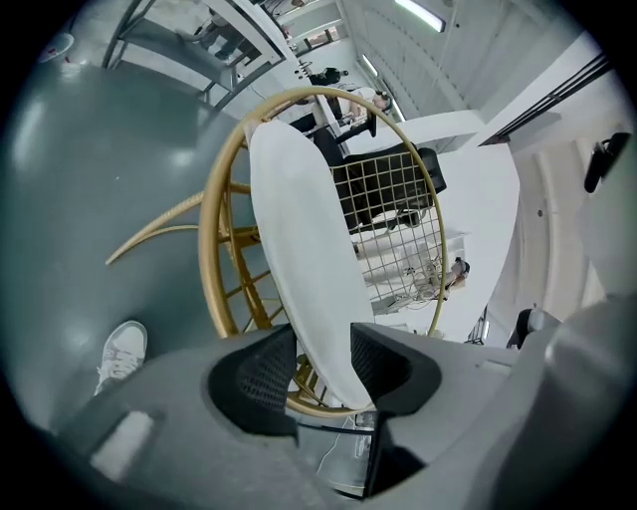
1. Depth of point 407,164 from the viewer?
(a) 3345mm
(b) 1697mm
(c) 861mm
(c) 861mm
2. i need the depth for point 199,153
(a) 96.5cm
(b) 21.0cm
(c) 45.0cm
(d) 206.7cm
(c) 45.0cm
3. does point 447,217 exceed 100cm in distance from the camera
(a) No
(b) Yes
(b) Yes
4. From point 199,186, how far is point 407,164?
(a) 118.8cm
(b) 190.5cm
(a) 118.8cm
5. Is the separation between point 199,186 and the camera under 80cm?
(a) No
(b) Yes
(b) Yes
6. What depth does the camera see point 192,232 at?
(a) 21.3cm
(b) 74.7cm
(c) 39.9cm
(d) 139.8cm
(c) 39.9cm
